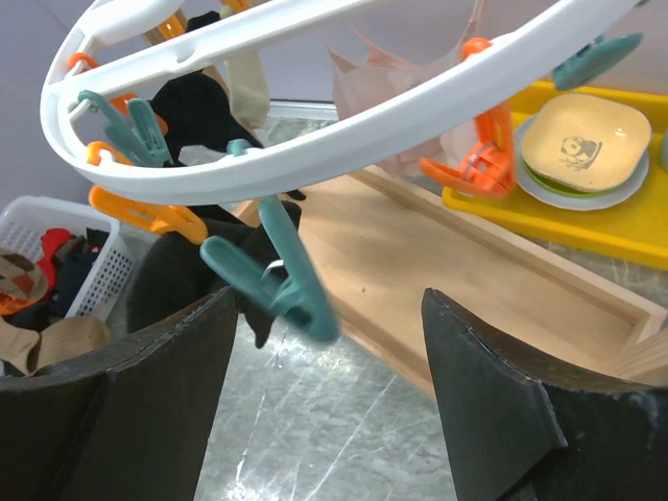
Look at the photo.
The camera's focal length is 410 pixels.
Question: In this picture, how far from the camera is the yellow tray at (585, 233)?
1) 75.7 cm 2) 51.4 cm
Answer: 2)

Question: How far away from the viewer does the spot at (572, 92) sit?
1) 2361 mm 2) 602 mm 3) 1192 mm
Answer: 2)

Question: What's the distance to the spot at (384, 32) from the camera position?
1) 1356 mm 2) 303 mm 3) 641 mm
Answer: 3)

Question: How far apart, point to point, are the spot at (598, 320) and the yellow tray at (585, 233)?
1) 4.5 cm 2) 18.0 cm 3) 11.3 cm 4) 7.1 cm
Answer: 3)

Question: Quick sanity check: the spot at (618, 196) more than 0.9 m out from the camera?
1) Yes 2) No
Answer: 2)

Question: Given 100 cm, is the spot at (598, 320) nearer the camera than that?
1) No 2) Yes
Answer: 2)

